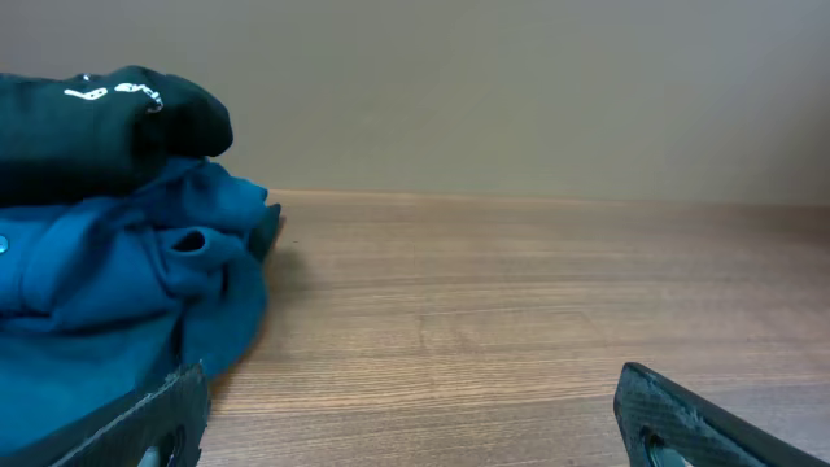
[INFO] forward fingertip travel left to the fabric at column 94, row 129: 0.168 m
[INFO] sideways and up-down gripper shift to the fabric at column 94, row 129: Left: 0.183 m and up: 0.022 m
